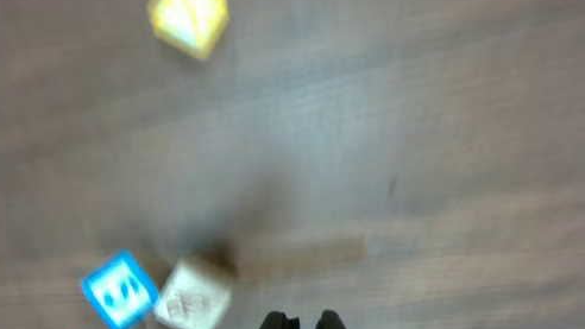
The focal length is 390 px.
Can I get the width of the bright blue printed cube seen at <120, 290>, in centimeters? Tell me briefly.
The bright blue printed cube seen at <120, 290> has a width of 3.1 cm.
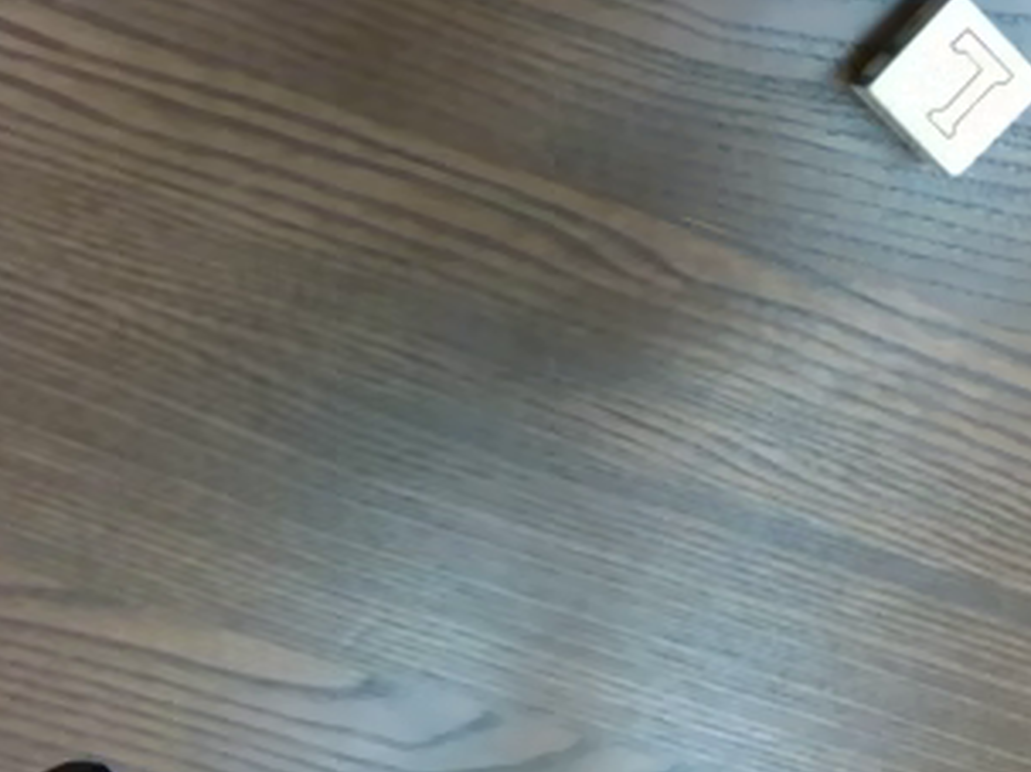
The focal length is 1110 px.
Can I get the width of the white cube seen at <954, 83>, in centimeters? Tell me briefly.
The white cube seen at <954, 83> has a width of 3.1 cm.
